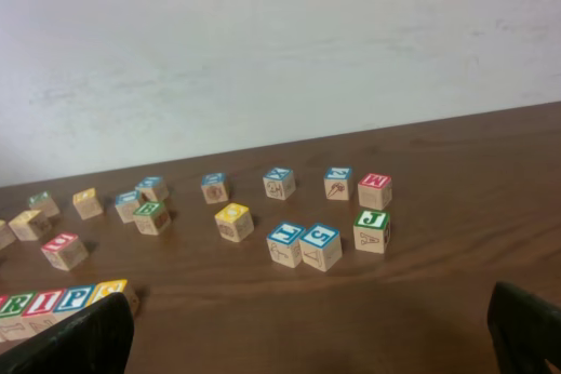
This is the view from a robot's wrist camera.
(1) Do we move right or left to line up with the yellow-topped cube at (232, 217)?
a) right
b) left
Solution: b
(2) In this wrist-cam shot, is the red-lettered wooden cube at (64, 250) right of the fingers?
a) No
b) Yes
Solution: a
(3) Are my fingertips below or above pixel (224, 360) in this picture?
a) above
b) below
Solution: a
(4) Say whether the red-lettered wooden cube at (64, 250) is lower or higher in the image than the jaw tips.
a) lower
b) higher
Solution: b
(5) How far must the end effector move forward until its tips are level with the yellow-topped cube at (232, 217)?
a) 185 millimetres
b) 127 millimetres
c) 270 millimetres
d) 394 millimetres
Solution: c
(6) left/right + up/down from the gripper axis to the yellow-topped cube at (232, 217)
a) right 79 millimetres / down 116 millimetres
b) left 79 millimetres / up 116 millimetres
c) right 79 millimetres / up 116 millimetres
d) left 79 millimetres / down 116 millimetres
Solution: d
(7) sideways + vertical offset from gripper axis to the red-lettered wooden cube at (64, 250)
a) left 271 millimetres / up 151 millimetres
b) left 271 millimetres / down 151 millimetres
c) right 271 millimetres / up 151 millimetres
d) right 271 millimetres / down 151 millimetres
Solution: b
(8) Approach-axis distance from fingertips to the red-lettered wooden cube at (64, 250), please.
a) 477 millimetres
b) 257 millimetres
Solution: b
